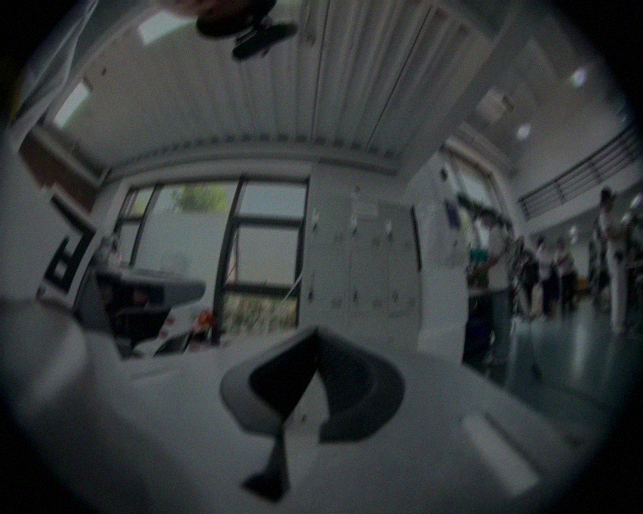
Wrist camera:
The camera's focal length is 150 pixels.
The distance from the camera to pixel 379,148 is 1.68 m.
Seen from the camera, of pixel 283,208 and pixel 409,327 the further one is pixel 283,208.
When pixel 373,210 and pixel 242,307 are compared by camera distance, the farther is pixel 242,307.
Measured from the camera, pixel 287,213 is 1.88 m away.
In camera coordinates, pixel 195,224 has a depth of 1.70 m.
